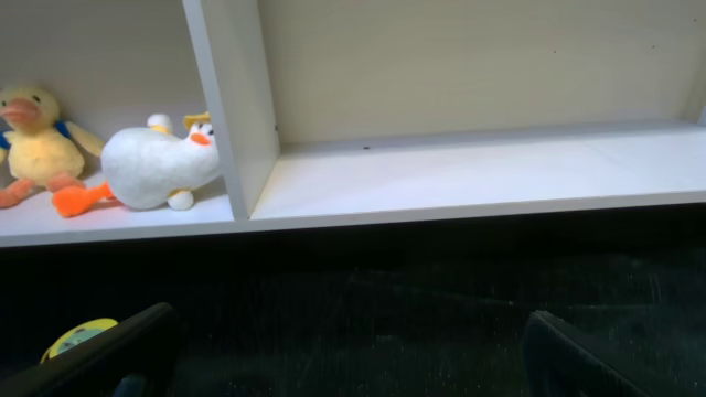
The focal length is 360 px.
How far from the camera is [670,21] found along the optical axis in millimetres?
427

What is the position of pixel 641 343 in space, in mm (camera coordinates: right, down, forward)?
(225, 110, 278)

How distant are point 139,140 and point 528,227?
0.425 m

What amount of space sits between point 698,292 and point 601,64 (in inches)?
11.14

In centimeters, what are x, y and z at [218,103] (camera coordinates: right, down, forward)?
(-10.0, -7.5, 27.2)

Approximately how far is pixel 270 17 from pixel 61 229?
1.000 feet

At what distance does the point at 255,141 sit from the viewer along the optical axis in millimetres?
353

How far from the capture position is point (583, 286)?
337mm

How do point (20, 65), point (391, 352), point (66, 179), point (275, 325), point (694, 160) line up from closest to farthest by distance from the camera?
1. point (391, 352)
2. point (275, 325)
3. point (694, 160)
4. point (66, 179)
5. point (20, 65)

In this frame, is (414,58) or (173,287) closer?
(173,287)

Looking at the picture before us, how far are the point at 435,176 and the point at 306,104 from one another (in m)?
0.199

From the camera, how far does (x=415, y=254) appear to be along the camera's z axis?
1.323 feet

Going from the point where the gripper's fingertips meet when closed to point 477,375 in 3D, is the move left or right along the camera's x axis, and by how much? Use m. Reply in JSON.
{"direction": "right", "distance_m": 0.093}

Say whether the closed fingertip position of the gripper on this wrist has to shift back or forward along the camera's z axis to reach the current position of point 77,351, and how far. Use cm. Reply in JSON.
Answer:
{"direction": "back", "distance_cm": 3.0}

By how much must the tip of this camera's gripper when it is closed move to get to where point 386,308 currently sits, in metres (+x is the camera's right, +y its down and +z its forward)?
(0.032, 0.067, 0.234)

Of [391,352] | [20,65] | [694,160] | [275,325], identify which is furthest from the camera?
[20,65]

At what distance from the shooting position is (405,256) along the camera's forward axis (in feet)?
1.315

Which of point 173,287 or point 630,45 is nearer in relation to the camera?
point 173,287

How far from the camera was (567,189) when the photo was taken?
0.324 m

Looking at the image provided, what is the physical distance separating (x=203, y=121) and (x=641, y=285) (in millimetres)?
434

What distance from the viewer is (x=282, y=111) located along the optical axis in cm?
46.5

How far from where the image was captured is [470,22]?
0.423 metres

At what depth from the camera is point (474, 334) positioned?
299 mm

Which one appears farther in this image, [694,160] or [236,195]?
[694,160]

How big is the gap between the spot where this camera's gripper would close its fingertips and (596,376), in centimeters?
5.6

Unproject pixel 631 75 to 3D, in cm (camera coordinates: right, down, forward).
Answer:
(35.5, -16.0, 45.4)

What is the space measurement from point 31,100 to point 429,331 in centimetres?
47.8
